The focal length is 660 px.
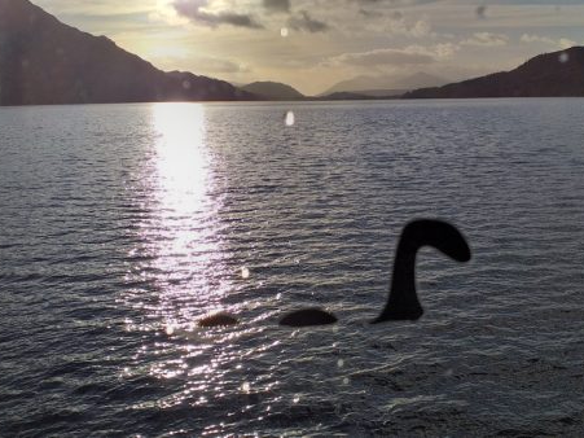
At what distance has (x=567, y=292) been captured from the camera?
25.9m

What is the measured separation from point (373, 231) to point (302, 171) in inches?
1338

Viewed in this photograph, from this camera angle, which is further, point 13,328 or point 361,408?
point 13,328

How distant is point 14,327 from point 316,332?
413 inches

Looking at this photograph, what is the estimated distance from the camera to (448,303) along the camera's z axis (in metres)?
24.9

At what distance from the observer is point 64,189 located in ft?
195

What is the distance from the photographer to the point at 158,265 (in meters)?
31.8

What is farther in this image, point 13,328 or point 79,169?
point 79,169

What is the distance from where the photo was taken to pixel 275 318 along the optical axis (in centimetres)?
2383

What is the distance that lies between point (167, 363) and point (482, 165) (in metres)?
60.0

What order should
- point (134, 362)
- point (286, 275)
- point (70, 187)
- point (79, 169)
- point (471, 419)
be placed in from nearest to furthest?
point (471, 419) → point (134, 362) → point (286, 275) → point (70, 187) → point (79, 169)

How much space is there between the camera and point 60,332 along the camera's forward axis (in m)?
22.6

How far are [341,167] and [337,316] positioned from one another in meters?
52.7

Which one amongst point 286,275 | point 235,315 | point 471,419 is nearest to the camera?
point 471,419

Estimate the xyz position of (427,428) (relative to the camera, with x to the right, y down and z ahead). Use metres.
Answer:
(3.24, 4.98, 15.64)

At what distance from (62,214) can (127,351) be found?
93.5 feet

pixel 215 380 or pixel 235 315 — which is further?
pixel 235 315

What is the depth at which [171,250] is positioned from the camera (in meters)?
35.0

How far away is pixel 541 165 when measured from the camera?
70.4 meters

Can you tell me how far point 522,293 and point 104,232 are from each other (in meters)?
24.8

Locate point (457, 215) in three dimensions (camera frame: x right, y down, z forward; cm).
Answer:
(1096, -21, 4342)

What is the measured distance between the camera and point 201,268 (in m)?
31.1

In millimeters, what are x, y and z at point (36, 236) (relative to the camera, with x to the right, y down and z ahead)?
(-14775, 1013, 38594)
